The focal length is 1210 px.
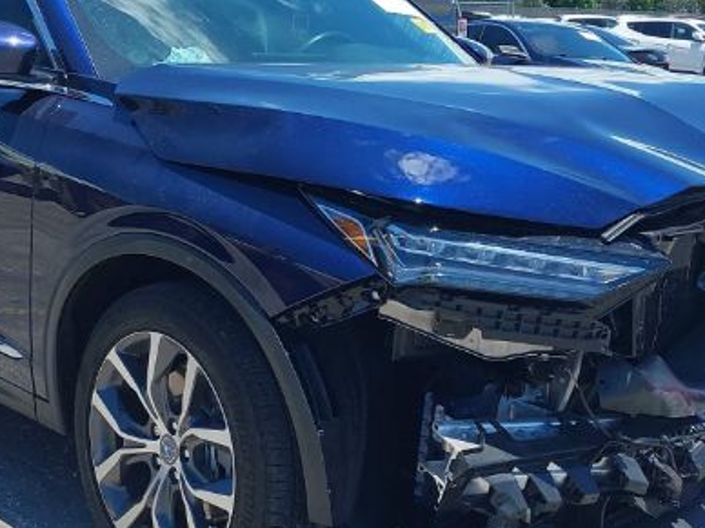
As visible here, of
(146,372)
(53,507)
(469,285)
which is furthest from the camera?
(53,507)

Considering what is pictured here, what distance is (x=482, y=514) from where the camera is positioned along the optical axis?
261 cm

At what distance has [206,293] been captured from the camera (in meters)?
2.93

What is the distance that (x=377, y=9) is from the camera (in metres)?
4.28

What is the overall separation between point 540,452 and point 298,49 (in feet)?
5.35

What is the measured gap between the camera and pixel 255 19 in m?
3.78

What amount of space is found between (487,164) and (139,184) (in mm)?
916

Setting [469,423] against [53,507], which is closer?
[469,423]

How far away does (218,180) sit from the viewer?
2.88 metres

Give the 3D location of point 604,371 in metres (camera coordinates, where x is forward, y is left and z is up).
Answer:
(2.79, -0.57, -0.24)

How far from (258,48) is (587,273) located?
4.81 ft

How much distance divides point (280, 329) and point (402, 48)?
1.64 metres

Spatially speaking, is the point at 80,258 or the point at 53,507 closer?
the point at 80,258

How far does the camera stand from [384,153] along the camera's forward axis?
2650 mm

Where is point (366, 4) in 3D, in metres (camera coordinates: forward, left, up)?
(4.26, -0.05, 0.91)

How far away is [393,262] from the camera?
2569mm

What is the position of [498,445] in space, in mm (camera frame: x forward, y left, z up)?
(2617, -312, -390)

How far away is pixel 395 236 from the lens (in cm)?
260

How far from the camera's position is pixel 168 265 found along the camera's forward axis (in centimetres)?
308

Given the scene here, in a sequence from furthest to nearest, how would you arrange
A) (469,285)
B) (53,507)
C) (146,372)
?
(53,507)
(146,372)
(469,285)

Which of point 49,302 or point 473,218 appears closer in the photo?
point 473,218

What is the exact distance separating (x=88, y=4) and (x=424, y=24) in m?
1.40

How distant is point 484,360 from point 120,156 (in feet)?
3.64
